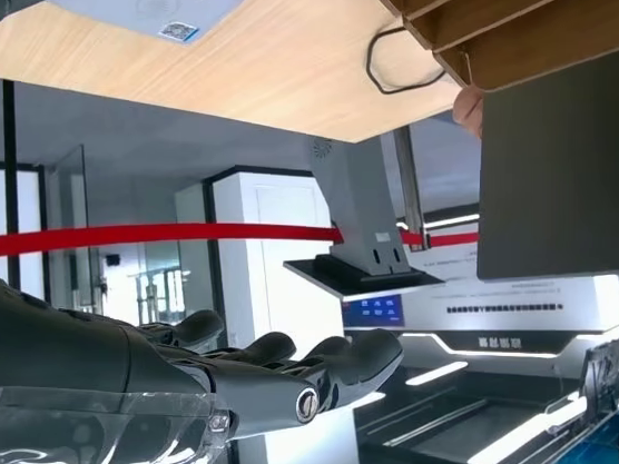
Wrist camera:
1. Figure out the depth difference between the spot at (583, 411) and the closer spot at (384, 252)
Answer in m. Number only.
2.387
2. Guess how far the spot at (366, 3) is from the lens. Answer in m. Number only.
0.402
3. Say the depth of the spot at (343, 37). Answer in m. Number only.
0.453
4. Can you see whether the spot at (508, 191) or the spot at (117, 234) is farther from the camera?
spot at (117, 234)
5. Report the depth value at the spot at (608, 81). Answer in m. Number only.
0.272
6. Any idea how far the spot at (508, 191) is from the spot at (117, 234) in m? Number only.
1.015
